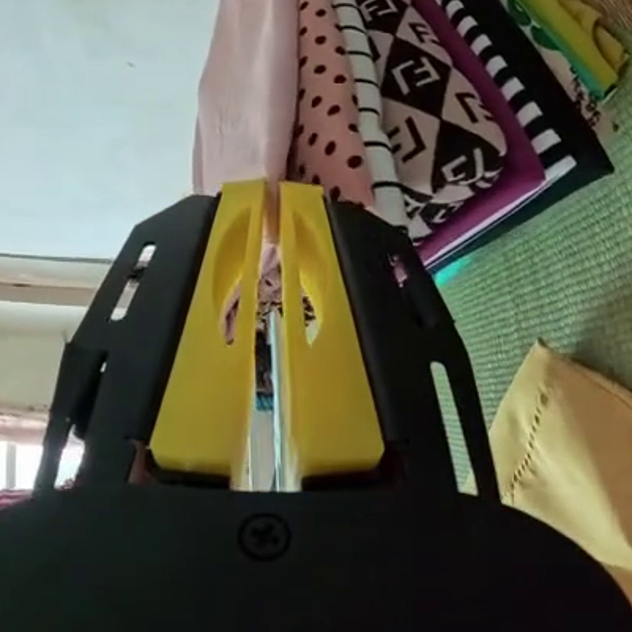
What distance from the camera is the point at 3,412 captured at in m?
3.14

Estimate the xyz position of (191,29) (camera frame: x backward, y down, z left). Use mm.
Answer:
(-570, -442, 193)

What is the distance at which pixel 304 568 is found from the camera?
0.05 meters

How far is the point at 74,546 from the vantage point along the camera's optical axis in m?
0.05

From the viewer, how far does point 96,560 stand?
48 mm

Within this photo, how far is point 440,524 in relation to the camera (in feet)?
0.18

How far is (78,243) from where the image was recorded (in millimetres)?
1502

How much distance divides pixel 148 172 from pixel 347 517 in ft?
3.67

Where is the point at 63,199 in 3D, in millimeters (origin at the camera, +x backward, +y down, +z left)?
(-1125, -312, 740)

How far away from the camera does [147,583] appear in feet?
0.16

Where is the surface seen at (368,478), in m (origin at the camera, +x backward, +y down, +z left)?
(-0.070, 0.026, -0.008)

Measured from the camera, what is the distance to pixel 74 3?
475mm

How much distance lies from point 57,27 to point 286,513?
2.516 feet

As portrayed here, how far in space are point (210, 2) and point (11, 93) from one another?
0.46 meters

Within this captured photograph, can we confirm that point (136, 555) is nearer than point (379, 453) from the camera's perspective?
Yes

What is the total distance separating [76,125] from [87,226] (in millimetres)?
624

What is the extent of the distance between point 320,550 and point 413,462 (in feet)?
0.07

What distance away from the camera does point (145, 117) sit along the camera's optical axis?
79.0 centimetres
